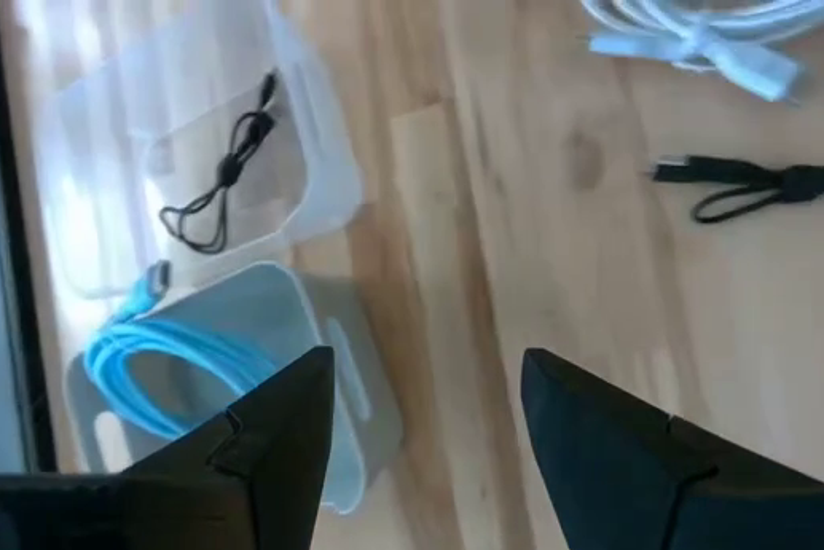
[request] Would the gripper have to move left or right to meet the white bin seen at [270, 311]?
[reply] To grasp the white bin seen at [270, 311], the jaws have to slide left.
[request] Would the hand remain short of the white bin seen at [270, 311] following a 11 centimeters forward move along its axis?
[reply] yes
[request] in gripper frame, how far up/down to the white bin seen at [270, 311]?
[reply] For the arm to point straight at the white bin seen at [270, 311], its up/down shift in the gripper's own frame is 8.0 centimeters down.
